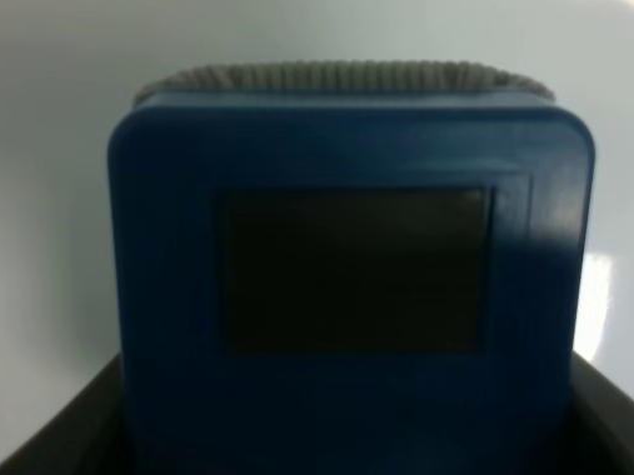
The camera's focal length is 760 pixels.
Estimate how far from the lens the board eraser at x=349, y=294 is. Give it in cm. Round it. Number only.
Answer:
9
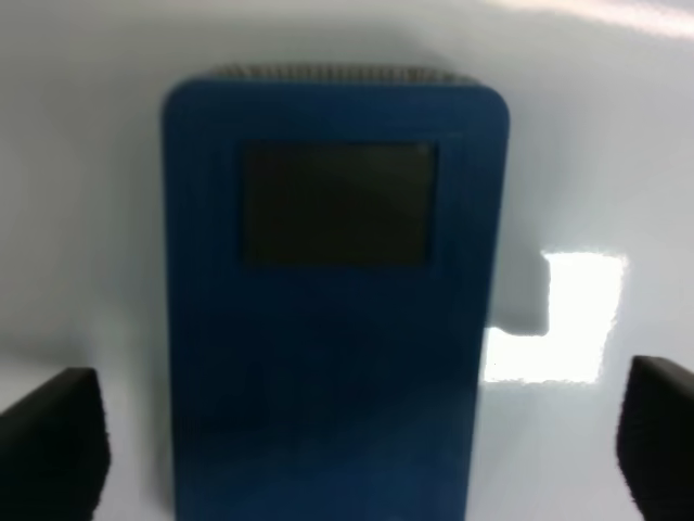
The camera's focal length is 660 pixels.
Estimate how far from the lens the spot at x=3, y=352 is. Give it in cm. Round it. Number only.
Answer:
12
